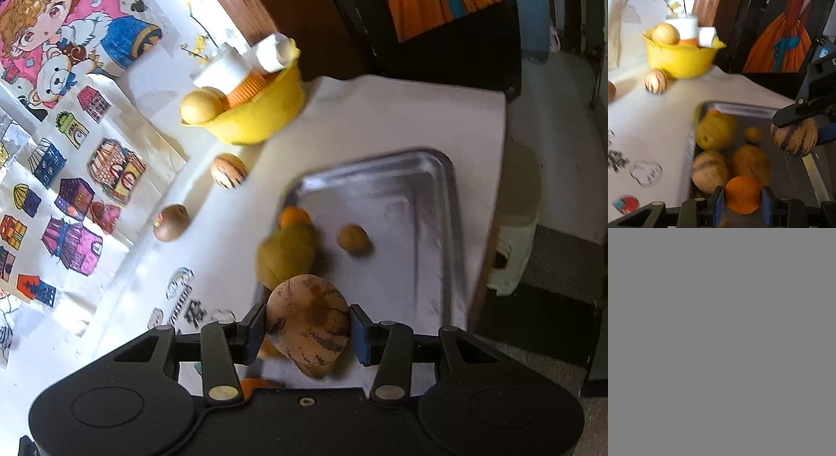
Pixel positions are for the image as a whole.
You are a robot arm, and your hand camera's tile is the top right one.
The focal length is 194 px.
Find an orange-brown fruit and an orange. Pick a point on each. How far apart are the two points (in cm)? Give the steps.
Orange-brown fruit: at (750, 163), depth ≈ 22.0 cm
Orange: at (743, 194), depth ≈ 14.2 cm
Offset in the image plane ≈ 1.8 cm
Depth offset = 22.0 - 14.2 = 7.8 cm
Straight-line distance = sqrt(offset in the image plane^2 + depth offset^2) = sqrt(1.8^2 + 7.8^2) = 8.0 cm
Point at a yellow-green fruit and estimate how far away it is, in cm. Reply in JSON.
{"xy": [716, 130], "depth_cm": 25.5}
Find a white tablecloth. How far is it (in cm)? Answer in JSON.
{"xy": [618, 130], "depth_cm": 26.0}
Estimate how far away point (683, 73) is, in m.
0.419
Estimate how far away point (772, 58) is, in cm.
95.9
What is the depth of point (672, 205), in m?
0.200
